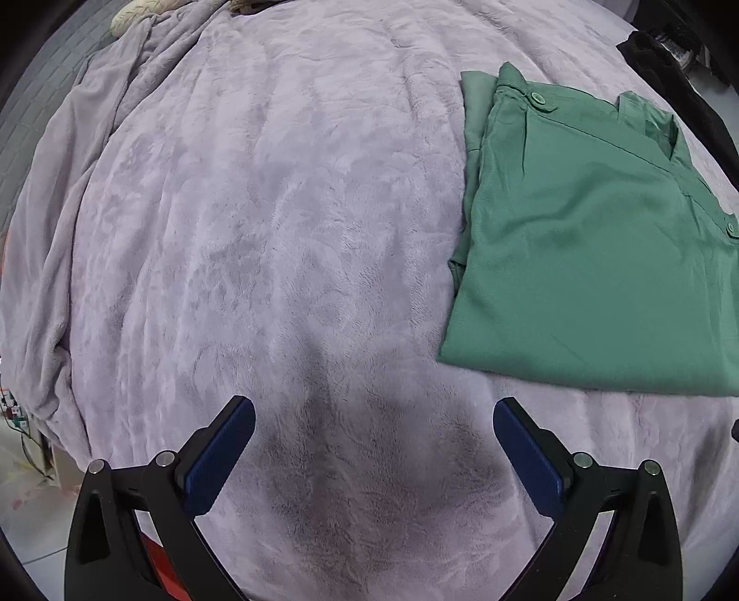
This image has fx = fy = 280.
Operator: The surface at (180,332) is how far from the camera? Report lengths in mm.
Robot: 214mm
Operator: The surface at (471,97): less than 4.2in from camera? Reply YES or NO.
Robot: NO
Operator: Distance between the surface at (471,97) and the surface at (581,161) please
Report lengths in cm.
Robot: 13.2cm
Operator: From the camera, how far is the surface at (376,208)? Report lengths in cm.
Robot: 23.5cm
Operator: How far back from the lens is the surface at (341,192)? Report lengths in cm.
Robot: 23.7cm
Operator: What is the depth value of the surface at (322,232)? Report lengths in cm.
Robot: 23.3cm
